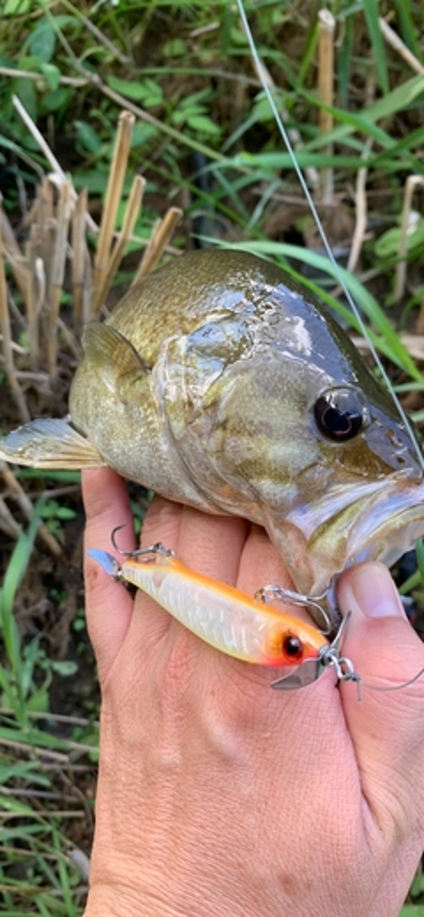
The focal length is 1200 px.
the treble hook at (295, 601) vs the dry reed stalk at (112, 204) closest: the treble hook
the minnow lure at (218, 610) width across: 1.4 centimetres
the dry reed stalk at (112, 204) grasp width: 0.5 centimetres
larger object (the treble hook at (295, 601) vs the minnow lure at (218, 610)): the minnow lure
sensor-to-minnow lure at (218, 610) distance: 30.1 centimetres
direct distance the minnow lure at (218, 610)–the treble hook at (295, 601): 2.0 centimetres
